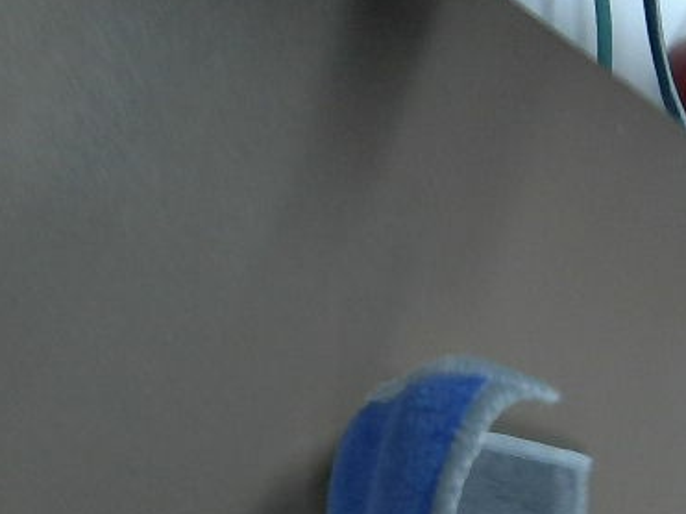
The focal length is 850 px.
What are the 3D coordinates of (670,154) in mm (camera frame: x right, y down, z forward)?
(143, -45, 374)

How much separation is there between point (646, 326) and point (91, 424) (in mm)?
225

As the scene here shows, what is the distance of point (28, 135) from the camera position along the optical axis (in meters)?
0.266

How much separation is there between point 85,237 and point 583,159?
202 mm

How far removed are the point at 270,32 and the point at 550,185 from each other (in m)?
0.127

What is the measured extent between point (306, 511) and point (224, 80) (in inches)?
5.86

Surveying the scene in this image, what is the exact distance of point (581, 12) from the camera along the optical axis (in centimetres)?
47.4

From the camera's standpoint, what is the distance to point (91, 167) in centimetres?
27.3

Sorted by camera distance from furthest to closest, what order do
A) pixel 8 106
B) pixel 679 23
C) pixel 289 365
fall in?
1. pixel 679 23
2. pixel 289 365
3. pixel 8 106

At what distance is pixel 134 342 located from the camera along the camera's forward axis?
0.270m

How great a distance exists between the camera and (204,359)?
278 mm

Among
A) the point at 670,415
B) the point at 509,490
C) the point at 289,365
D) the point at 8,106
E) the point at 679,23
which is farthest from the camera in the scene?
the point at 679,23

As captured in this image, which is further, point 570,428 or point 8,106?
point 570,428

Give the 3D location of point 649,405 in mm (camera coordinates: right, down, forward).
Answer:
(126, 61, 350)

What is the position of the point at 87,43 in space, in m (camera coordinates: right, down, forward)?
(-0.082, -0.069, 0.278)

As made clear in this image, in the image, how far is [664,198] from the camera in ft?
1.211

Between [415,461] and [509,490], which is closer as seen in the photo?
[415,461]

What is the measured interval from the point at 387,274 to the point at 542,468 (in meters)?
0.096

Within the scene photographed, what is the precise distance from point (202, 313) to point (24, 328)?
0.055 metres

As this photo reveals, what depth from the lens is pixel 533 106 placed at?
34.7cm

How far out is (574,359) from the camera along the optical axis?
1.107ft

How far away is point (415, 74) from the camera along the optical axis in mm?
326

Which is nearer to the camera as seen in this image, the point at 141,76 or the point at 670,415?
the point at 141,76
